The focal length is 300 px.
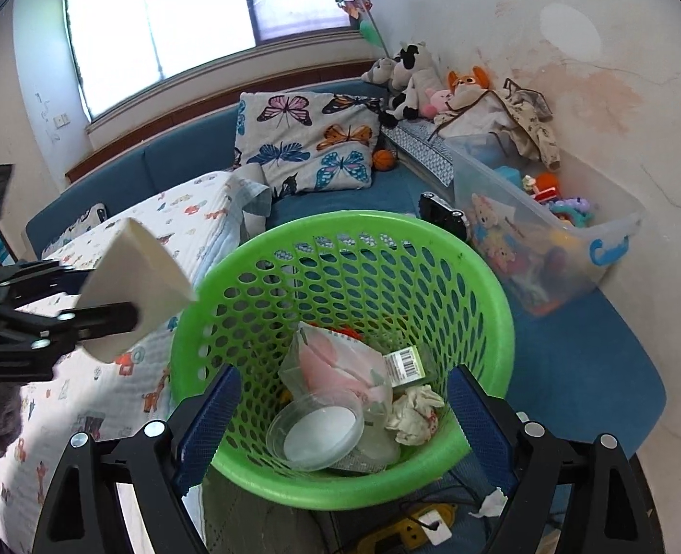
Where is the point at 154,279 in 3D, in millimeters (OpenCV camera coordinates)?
(-108, 1, 148)

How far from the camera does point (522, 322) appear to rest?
51.6cm

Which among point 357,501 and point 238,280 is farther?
point 238,280

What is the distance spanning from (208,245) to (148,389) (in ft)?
0.647

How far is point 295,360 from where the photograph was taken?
297mm

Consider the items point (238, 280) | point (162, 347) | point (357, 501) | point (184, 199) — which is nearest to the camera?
point (357, 501)

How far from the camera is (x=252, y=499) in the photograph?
205mm

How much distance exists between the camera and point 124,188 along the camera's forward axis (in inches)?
43.73

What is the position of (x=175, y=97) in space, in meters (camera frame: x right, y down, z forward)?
(-1.075, -1.185, 1.449)

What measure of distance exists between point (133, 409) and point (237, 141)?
1147 millimetres

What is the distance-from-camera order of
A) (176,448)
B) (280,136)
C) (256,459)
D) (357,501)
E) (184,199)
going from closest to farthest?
1. (176,448)
2. (357,501)
3. (256,459)
4. (184,199)
5. (280,136)

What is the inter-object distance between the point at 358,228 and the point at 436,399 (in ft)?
0.635

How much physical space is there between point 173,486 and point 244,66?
2.058m

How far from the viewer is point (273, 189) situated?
3.425ft

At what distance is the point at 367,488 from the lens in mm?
128

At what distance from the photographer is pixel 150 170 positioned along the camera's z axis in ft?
3.624

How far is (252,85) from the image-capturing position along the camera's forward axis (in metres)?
1.244

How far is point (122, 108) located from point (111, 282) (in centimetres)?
216.8

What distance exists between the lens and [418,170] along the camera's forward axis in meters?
1.013

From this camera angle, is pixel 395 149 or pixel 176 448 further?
pixel 395 149

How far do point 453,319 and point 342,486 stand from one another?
0.633 feet

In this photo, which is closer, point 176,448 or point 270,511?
point 176,448

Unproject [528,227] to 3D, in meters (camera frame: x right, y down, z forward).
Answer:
(0.339, -0.092, 0.452)
